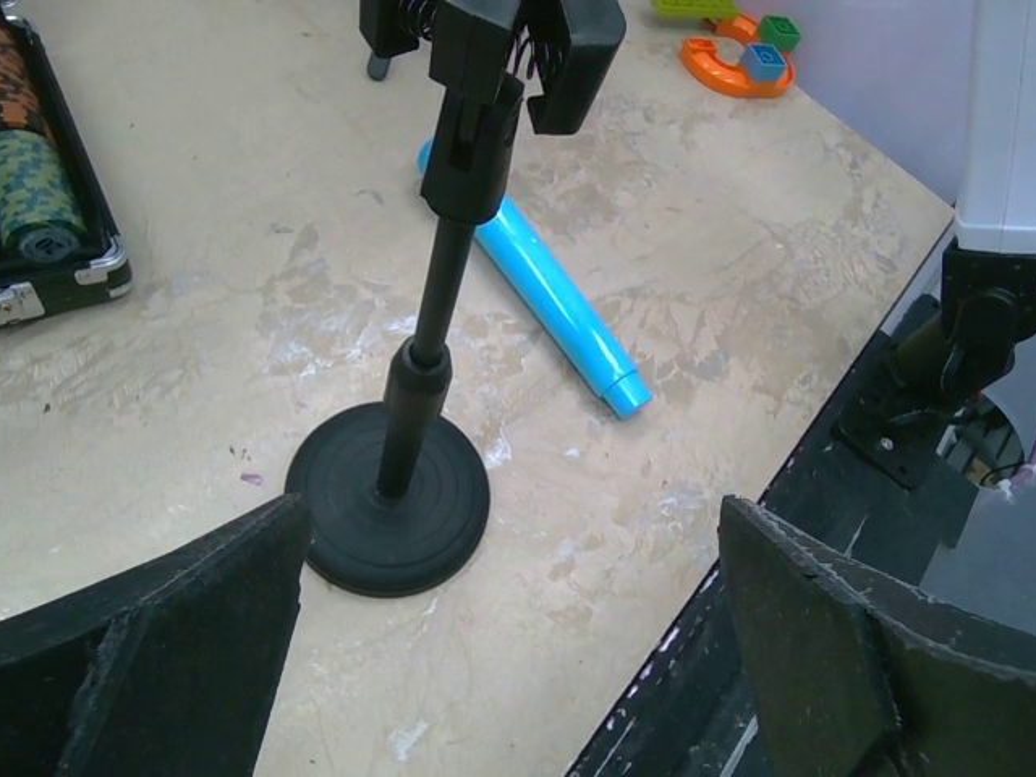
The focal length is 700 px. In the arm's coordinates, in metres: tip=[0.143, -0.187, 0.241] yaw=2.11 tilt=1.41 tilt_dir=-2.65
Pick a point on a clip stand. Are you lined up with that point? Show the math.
Clip stand: at (390, 476)
Spot straight below the gripper: (404, 688)
Offset right in the image ≈ -0.021 m
Offset up in the image ≈ 0.089 m
Image right, in the arm's axes = (cos(yaw), sin(yaw)) = (cos(2.11), sin(2.11)) = (-0.513, 0.858)
Image up, in the arm's axes = (-sin(yaw), cos(yaw)) = (-0.858, -0.513)
Move = offset right · image right + offset up · image up = -0.021 · (-0.513, 0.858) + 0.089 · (-0.858, -0.513) = (-0.066, -0.064) m
Goal = tip + move = (0.143, -0.187) + (-0.066, -0.064) = (0.077, -0.251) m
Length of the move = √((-0.066)² + (-0.064)²) = 0.092 m
Lined up (within 0.02 m)? 0.092 ≥ 0.02, so no
